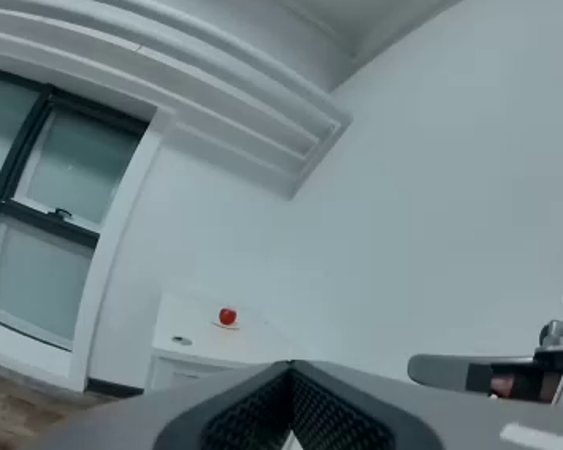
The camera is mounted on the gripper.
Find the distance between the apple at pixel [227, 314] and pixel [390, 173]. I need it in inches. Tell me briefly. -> The straight-line distance between the apple at pixel [227, 314] and pixel [390, 173] is 37.5 inches.
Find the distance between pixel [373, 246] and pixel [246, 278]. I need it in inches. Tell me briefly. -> The straight-line distance between pixel [373, 246] and pixel [246, 278] is 36.1 inches.
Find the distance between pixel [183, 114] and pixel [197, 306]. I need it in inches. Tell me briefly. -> The straight-line distance between pixel [183, 114] and pixel [197, 306] is 46.6 inches.
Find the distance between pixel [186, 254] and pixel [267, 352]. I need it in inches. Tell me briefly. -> The straight-line distance between pixel [186, 254] and pixel [267, 352] is 32.3 inches.
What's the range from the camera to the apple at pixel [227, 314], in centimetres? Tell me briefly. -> The camera is separated from the apple at pixel [227, 314] by 102.0 centimetres.
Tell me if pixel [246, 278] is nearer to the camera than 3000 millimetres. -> Yep.
